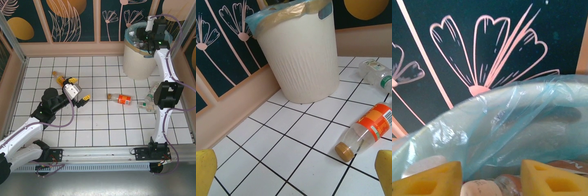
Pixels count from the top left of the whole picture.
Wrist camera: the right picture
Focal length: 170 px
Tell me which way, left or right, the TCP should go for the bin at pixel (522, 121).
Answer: Right.
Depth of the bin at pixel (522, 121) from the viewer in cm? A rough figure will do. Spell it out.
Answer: Seventeen centimetres.
